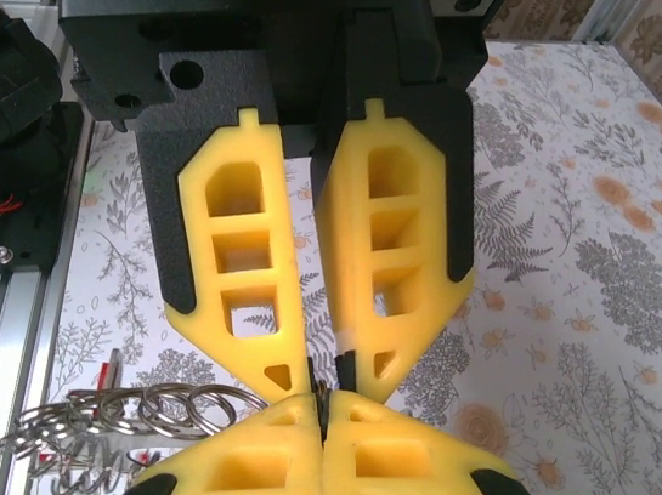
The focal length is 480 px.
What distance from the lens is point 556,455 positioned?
0.36m

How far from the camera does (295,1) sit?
0.09 meters

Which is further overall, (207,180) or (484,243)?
(484,243)

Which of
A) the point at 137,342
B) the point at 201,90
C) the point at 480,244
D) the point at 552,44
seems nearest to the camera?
the point at 201,90

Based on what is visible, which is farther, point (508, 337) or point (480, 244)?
point (480, 244)

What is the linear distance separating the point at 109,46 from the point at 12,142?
34.2 centimetres

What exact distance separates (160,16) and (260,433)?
0.251 ft

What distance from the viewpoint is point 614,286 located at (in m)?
0.45

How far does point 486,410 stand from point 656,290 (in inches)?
8.87

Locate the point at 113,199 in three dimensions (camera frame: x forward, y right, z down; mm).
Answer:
(427, -200, -44)

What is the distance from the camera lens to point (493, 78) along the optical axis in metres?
0.62

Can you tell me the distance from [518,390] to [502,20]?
1.953ft

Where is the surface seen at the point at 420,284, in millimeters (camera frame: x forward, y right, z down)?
(101, 19, 8)

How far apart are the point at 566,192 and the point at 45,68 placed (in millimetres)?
502

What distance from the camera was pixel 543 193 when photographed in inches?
20.01

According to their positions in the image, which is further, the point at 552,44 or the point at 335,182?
the point at 552,44

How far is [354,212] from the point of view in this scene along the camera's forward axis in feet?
0.31

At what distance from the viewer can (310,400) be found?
0.09 metres

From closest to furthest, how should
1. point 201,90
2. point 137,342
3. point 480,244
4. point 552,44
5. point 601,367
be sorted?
point 201,90, point 137,342, point 601,367, point 480,244, point 552,44

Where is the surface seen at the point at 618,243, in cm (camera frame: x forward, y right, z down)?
(48.3, 28.9, -0.4)

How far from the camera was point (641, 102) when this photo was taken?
631mm

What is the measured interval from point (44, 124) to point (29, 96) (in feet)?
0.18

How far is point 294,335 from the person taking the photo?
9.4 centimetres
